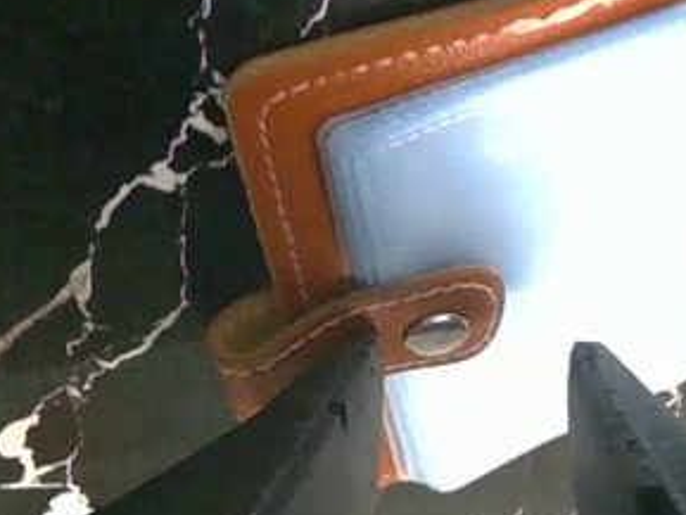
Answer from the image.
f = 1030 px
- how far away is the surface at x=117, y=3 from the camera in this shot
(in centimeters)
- About 10 cm from the camera.
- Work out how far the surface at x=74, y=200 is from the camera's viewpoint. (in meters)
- Approximately 0.12 m.
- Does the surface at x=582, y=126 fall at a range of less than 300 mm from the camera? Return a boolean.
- True
